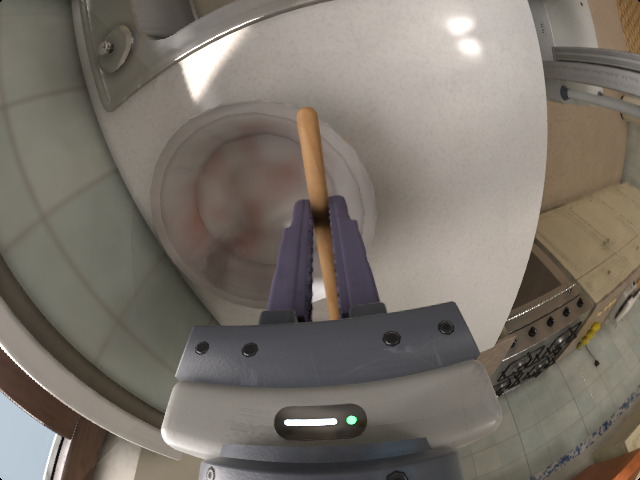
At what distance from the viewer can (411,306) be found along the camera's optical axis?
394mm

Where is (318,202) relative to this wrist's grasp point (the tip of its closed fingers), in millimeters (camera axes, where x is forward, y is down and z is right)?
(-16, -2, -1)

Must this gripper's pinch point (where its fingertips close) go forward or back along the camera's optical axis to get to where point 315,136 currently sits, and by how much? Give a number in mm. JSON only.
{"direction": "back", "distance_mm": 38}

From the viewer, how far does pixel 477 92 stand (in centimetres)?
20.4

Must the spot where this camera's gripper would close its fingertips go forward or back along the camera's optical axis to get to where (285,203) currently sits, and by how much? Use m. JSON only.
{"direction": "forward", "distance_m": 0.116}

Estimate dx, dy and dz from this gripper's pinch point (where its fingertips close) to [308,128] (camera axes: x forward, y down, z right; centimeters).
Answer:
(-4.1, -4.1, -0.7)

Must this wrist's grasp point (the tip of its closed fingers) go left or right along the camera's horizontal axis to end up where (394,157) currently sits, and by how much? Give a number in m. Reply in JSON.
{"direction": "right", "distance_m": 0.085}

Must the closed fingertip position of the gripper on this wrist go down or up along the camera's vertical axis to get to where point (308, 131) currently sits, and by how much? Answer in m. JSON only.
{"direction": "up", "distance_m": 0.039}

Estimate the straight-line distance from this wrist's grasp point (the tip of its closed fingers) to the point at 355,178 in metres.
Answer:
0.06

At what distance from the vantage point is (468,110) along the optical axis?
0.22 m

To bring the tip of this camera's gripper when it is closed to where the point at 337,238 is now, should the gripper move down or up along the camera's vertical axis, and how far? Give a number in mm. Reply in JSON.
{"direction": "down", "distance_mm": 21}

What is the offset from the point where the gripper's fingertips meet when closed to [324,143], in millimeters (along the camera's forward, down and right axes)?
(24, -59, 3)

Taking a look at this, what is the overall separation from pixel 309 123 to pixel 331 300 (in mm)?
140

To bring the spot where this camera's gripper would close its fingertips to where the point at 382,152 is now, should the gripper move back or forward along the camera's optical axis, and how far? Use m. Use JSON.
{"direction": "forward", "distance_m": 0.086}

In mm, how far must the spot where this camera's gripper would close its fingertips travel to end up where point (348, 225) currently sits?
47

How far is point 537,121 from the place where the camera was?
0.21 meters

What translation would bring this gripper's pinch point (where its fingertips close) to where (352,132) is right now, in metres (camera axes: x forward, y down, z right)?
(0.074, -0.094, 0.035)

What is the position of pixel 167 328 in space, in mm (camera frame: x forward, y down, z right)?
(287, 130, -224)
